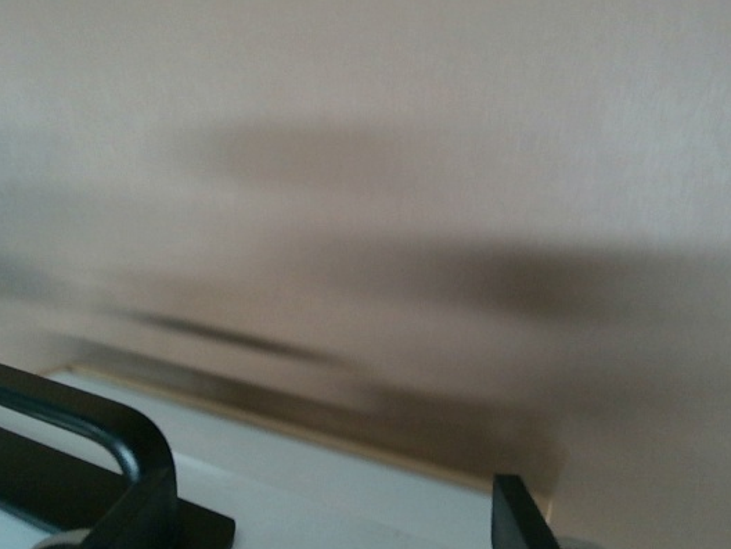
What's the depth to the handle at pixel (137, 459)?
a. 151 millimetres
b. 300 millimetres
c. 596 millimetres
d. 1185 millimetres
a.
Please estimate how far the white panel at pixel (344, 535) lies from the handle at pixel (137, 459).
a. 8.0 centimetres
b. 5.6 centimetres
a.
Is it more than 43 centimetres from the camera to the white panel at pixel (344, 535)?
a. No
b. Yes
a.
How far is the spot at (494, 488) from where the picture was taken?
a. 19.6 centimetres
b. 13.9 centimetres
b.
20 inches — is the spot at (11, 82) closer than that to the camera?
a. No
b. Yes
b.
